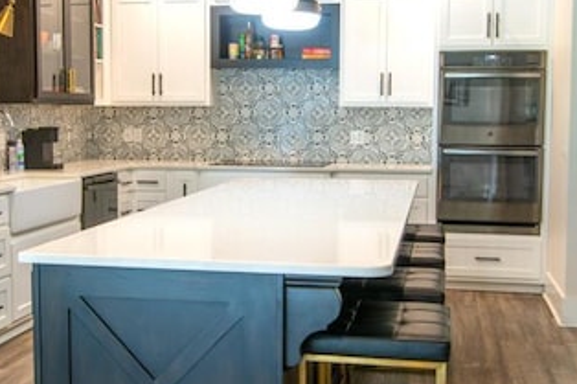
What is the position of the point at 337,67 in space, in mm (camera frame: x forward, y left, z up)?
(6318, -372, 959)

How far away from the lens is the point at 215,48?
631 centimetres

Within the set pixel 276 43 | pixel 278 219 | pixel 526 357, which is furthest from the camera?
pixel 276 43

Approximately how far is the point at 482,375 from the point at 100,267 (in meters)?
2.35

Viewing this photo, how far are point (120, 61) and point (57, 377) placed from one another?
4.23 metres

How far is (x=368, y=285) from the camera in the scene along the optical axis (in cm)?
312

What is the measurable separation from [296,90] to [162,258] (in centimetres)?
426

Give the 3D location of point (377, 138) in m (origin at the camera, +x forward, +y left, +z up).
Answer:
(6.37, -0.69, 0.41)

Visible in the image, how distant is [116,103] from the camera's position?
21.0 feet

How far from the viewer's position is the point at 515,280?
5.77m

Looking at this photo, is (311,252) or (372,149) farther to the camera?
(372,149)

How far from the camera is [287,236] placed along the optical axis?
8.83ft

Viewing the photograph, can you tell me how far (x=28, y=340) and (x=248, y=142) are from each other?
101 inches

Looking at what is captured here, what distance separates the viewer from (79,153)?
21.4 ft

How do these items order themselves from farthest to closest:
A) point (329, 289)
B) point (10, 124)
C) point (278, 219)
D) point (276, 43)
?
1. point (276, 43)
2. point (10, 124)
3. point (278, 219)
4. point (329, 289)

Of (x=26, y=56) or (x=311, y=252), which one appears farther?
(x=26, y=56)

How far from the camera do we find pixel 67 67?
18.1 feet

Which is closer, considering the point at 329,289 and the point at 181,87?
the point at 329,289

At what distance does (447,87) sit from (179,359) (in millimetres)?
3779

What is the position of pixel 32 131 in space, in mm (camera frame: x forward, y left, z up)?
(5348, 1673, 396)

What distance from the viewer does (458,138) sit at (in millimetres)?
5700

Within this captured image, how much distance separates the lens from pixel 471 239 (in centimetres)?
578

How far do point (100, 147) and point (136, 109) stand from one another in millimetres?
450
